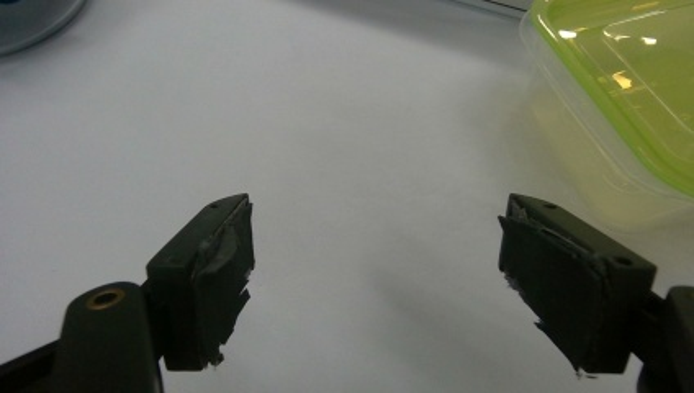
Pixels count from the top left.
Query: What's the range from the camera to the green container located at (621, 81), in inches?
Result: About 5 inches
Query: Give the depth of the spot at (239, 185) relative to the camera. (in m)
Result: About 0.18 meters
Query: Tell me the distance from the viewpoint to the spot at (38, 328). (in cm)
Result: About 15 centimeters
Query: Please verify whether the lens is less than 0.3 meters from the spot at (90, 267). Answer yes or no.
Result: Yes
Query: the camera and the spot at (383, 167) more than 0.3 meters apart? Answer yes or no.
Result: No
